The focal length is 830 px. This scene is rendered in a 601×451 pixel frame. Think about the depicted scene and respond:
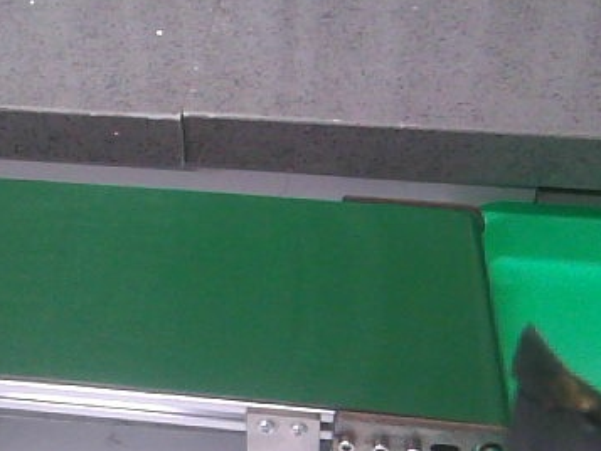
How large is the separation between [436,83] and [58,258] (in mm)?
268

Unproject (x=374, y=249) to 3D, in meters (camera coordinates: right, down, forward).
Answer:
(0.040, 0.013, 0.457)

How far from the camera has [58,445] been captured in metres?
0.436

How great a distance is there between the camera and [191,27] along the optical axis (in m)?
0.607

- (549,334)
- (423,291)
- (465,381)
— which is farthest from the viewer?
(549,334)

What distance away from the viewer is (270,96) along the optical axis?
0.533m

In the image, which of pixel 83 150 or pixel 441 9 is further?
pixel 441 9

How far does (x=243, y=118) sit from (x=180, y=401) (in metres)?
0.201

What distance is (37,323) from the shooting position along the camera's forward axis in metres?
0.405

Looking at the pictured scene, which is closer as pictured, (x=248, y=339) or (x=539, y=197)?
(x=248, y=339)

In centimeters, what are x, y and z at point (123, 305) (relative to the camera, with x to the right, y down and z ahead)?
(-9.0, 4.1, 41.8)

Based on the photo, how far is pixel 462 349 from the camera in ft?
1.333

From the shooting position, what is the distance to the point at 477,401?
384mm

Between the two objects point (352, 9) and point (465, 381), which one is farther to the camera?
point (352, 9)

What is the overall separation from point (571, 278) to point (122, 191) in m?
0.288

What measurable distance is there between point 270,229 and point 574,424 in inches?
14.56

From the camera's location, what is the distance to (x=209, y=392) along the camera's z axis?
37.8 cm

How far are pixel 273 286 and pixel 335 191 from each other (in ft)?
0.420

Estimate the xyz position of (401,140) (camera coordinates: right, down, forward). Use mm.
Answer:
(61, -52, 514)

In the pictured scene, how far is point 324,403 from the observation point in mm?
377

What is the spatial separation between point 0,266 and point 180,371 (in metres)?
0.124

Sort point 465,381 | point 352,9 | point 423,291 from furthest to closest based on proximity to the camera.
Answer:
point 352,9 > point 423,291 > point 465,381

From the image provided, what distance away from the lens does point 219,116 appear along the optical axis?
0.514 m
